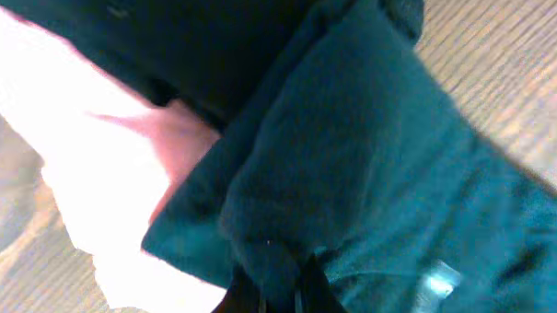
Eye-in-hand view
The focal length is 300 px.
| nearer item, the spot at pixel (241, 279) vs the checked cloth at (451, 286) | no checked cloth in this image |
| pixel of the pink cloth | (90, 166) |
